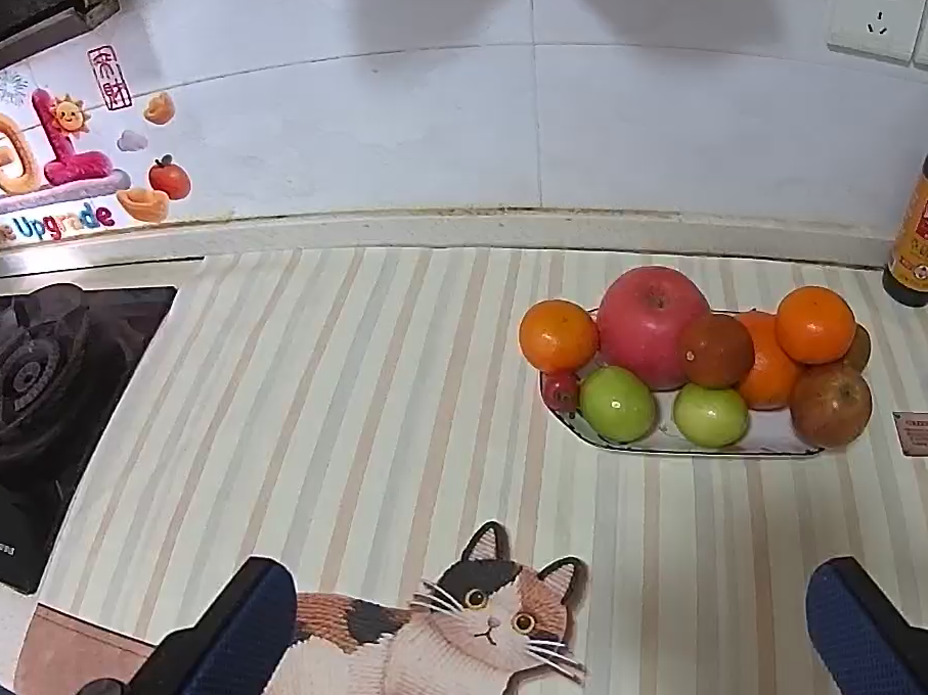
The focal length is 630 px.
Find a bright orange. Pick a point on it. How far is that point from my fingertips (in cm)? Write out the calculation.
Where the fingertips would meet: at (546, 542), depth: about 13.1 cm
Bright orange: at (767, 386), depth: about 46.7 cm
Ahead = object depth - fingertip depth = 46.7 - 13.1 = 33.6 cm
Right of the fingertips: about 17.2 cm
Down from the fingertips: about -2.9 cm
Straight-line distance = sqrt(ahead^2 + right^2 + down^2) = sqrt(33.6^2 + 17.2^2 + (-2.9)^2) = 37.9 cm
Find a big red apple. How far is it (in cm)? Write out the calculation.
Location: (648, 308)
Edges: (632, 372), (666, 267)
Size in the image = sqrt((666 - 632)^2 + (372 - 267)^2) = 110 px
Actual size: about 9.0 cm
Depth = focal length * actual size / size in the image = 630 * 9.0 / 110 = 51.5 cm
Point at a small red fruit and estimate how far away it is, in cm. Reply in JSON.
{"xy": [171, 179], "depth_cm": 62.0}
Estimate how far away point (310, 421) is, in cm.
53.1
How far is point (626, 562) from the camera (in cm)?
44.2
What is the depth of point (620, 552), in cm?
44.8
